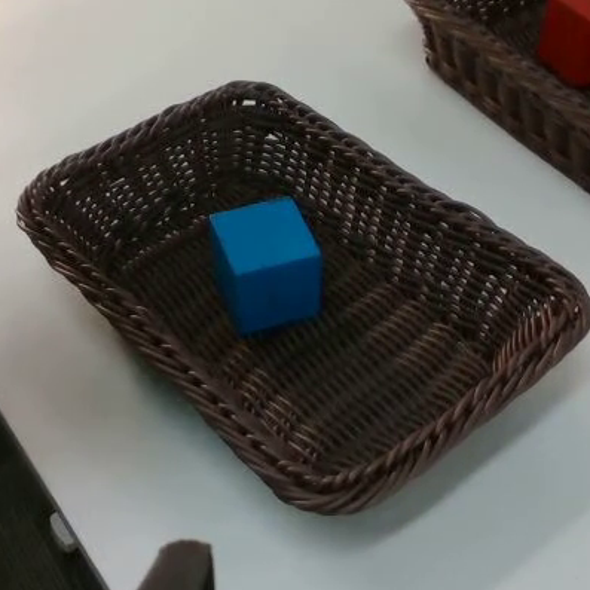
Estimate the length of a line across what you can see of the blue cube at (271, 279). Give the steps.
Actual size ≈ 7.0 cm
Edges: (253, 203), (283, 325)
Size in the image = √((283 − 253)² + (325 − 203)²) = 126 px
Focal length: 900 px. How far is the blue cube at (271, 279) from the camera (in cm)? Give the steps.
Depth = focal length × actual size ÷ size in the image = 900 × 7.0 ÷ 126 = 50.0 cm
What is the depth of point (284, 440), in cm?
46.7
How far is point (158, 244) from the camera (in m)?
0.569
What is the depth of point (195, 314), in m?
0.528
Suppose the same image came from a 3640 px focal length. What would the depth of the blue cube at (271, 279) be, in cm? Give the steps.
Depth = focal length × actual size ÷ size in the image = 3640 × 7.0 ÷ 126 = 202.2 cm
